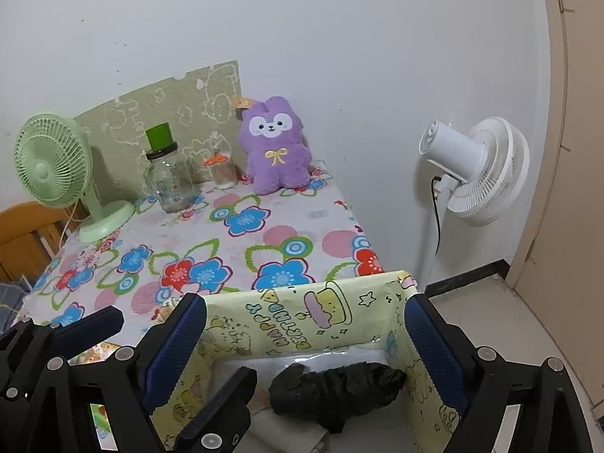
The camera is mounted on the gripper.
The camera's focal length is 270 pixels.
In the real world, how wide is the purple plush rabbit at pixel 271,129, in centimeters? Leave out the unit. 11.8
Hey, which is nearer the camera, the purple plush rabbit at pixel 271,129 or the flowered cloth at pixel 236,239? flowered cloth
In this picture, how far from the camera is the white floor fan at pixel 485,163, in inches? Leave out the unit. 20.6
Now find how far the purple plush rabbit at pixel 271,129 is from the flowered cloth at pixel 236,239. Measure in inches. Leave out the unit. 9.7
